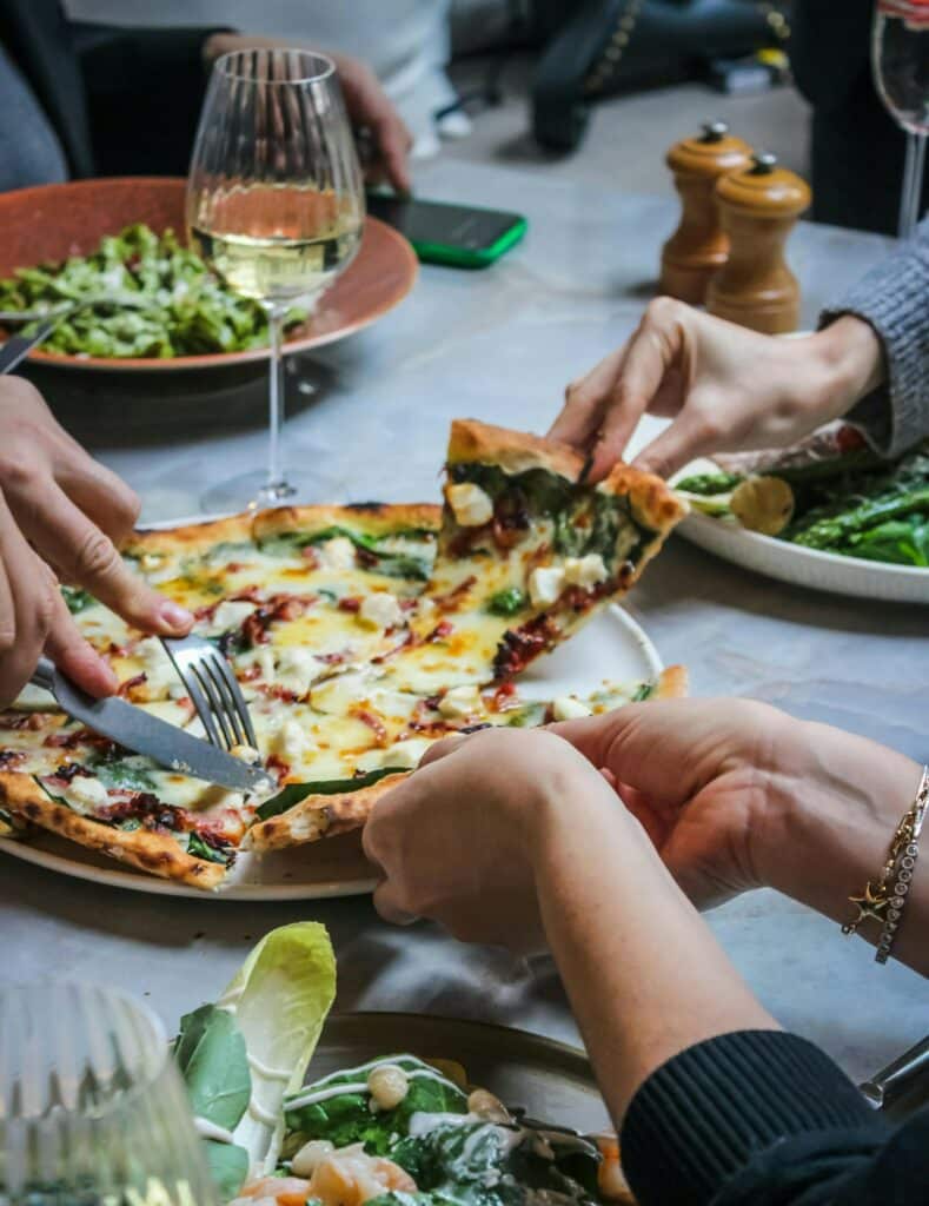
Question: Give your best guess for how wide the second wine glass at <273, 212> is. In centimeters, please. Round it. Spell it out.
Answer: eight centimetres

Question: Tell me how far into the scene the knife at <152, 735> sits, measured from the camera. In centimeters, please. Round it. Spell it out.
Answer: ninety-seven centimetres

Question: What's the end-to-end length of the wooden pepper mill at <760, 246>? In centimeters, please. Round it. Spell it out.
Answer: ten centimetres

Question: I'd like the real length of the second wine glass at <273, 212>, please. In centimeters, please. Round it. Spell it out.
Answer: twenty-two centimetres

